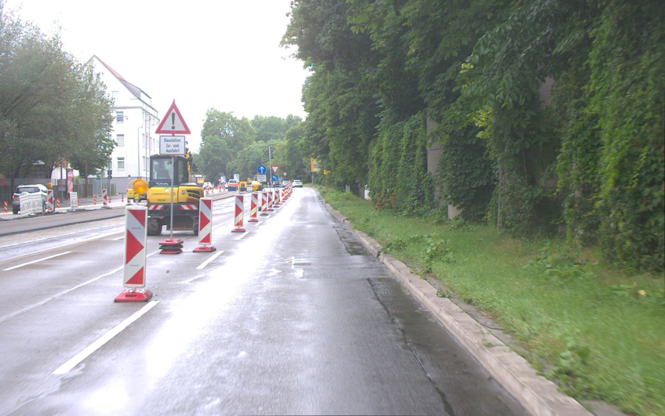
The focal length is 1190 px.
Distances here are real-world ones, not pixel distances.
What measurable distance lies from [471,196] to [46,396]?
28.3m

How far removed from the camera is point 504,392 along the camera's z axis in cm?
895

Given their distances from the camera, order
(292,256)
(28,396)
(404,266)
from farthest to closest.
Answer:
(292,256) > (404,266) > (28,396)

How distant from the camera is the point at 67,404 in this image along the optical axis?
852cm

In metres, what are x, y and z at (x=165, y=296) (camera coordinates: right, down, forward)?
(-2.24, 1.25, 16.12)

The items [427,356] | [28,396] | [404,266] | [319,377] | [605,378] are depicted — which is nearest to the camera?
[605,378]

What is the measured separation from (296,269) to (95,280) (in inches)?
166

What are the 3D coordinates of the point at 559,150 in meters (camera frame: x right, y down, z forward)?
(4.55, -1.06, 23.58)

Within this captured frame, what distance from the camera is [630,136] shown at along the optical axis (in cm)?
1499

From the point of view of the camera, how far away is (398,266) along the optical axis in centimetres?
2211

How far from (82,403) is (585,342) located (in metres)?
4.03

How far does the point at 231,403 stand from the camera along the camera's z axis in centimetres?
858

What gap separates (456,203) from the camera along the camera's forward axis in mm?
41463

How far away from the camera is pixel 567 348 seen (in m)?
9.47

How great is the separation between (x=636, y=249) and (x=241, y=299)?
17.2 ft

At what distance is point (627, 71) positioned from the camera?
15.7 m

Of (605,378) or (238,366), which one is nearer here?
(605,378)

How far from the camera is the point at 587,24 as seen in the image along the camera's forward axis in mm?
19688

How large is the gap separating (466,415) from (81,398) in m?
2.80

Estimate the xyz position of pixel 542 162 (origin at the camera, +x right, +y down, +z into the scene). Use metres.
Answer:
(4.30, -0.84, 24.01)

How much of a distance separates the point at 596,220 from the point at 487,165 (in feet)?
52.4

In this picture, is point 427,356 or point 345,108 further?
point 345,108

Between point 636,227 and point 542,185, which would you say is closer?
point 636,227
